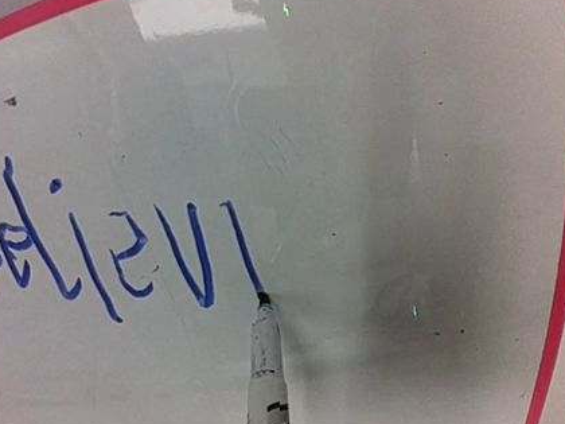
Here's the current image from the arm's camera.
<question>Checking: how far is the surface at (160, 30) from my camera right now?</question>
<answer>Around 4.5 inches</answer>
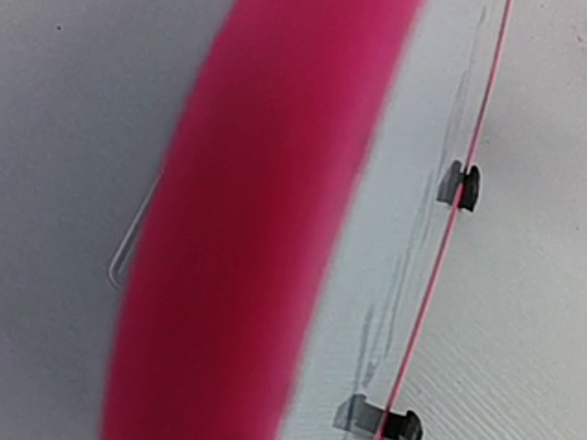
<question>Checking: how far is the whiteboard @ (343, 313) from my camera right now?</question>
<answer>Around 12.6 inches</answer>
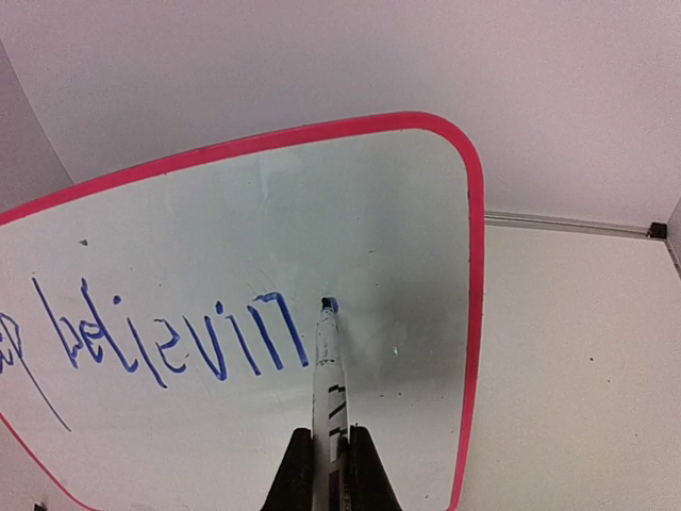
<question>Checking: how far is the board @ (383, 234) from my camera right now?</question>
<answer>Around 5.4 inches</answer>
